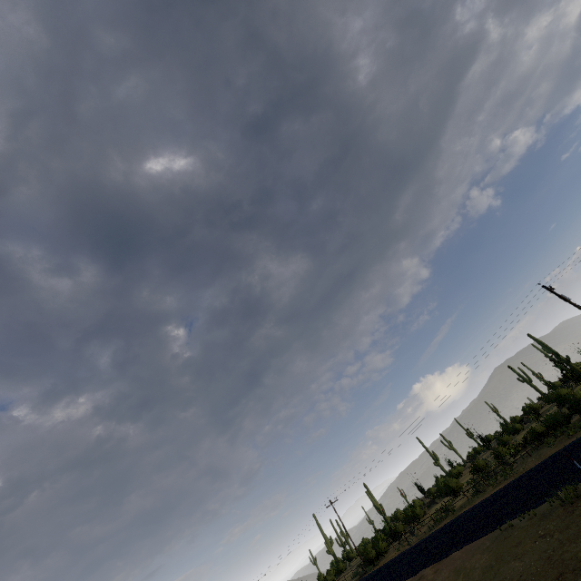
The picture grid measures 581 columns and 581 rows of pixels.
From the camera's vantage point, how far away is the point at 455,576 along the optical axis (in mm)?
14156

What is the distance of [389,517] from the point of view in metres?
77.9

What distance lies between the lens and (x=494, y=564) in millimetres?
12336

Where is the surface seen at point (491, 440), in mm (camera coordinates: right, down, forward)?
(43781, 32712, 63250)

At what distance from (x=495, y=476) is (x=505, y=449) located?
764 cm

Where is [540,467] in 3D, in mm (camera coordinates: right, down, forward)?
(16748, 11824, 19453)

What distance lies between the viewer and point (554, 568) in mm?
9211

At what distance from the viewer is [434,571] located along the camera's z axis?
17.0 m

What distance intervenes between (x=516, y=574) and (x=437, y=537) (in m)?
16.7

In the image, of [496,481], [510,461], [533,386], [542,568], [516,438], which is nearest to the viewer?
[542,568]

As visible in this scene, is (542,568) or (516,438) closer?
(542,568)

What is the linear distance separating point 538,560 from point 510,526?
5100mm

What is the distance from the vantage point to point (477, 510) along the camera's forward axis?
70.9 feet

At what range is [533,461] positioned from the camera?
22.4 meters

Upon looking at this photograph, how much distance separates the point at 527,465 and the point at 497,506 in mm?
6597

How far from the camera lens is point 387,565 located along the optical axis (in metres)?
29.0

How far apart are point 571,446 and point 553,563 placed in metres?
13.0

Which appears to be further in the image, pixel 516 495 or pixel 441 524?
pixel 441 524

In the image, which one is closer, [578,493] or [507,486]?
[578,493]

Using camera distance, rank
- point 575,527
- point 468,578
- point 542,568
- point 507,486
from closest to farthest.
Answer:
point 542,568 < point 575,527 < point 468,578 < point 507,486

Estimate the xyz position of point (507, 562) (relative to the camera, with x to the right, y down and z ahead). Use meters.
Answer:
(8.68, 10.85, 11.59)

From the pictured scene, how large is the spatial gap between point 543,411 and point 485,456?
1327 centimetres

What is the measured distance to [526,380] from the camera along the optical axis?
5278 cm
